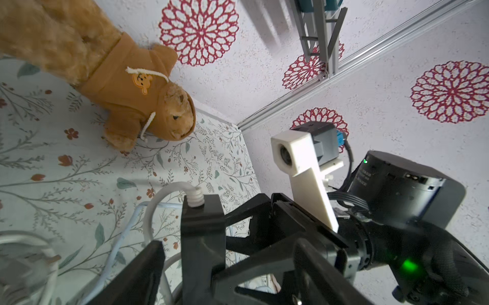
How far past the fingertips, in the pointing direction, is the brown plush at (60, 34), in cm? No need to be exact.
Estimated 17 cm.
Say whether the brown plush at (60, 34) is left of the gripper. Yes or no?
Yes.
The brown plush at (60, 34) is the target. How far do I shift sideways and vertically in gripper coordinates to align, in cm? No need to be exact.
Move the gripper 19 cm to the left and 11 cm up.
